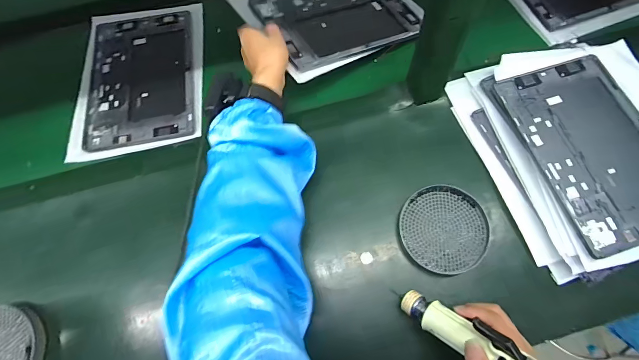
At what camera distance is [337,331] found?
0.410 m

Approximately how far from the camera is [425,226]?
0.440 metres

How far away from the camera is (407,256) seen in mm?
431

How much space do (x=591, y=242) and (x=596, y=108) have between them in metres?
0.191

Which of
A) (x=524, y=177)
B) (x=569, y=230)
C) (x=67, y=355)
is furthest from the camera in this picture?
(x=67, y=355)

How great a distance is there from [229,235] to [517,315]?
342 mm

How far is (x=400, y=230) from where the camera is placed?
43.7 cm

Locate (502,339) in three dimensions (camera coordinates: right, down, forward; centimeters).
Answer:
(17.3, 14.9, 30.9)

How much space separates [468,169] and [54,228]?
594 millimetres

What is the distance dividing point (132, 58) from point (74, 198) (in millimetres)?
255

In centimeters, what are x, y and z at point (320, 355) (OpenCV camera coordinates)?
(0.2, 20.4, 39.4)

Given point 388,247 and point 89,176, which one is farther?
point 89,176

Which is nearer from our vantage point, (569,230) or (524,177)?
(569,230)

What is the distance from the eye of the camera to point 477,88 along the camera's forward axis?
48.6 centimetres

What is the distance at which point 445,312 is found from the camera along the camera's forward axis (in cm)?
36.4

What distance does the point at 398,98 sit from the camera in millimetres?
507

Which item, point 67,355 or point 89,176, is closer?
point 89,176

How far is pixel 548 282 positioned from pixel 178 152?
0.539m

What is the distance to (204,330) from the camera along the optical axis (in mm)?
245

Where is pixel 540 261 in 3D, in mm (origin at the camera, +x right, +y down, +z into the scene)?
(286, 105, 421)

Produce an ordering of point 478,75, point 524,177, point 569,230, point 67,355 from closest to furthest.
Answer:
point 569,230, point 524,177, point 478,75, point 67,355

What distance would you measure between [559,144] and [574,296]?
19.3 cm

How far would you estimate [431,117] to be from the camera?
1.605 ft
